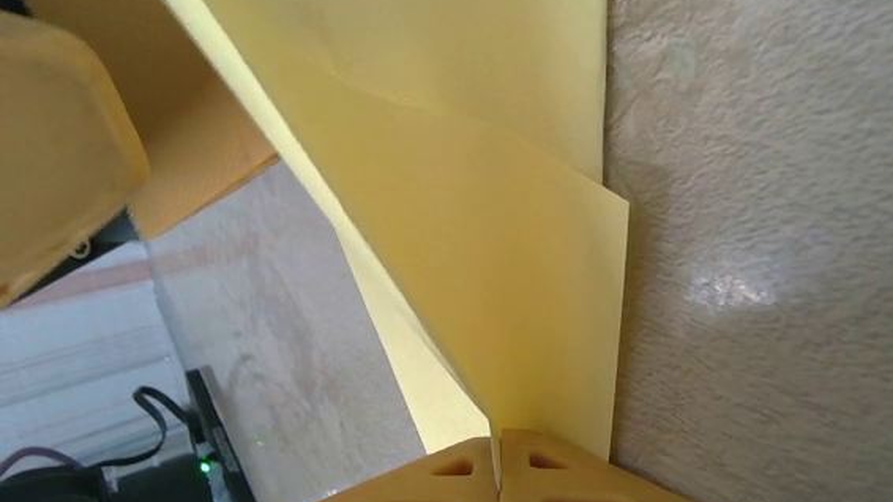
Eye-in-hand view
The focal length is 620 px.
> How far must the end effector travel sideways and vertically to aim directly at the yellow paper sheet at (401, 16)?
Just 0.011 metres left and 0.064 metres up.
> The yellow paper sheet is how far from the camera?
The yellow paper sheet sits about 0.065 metres away.
